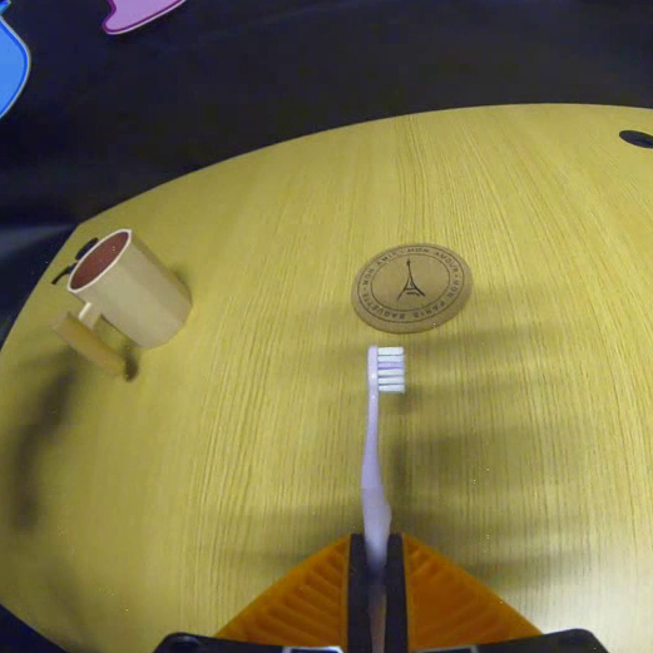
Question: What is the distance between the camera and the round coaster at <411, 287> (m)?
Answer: 0.298

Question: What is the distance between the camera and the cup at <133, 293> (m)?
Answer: 0.293

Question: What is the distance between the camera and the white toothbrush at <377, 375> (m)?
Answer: 0.179

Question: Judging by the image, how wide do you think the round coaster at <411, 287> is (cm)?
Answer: 8.9

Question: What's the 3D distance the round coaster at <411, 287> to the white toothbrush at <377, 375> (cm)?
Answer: 14.3

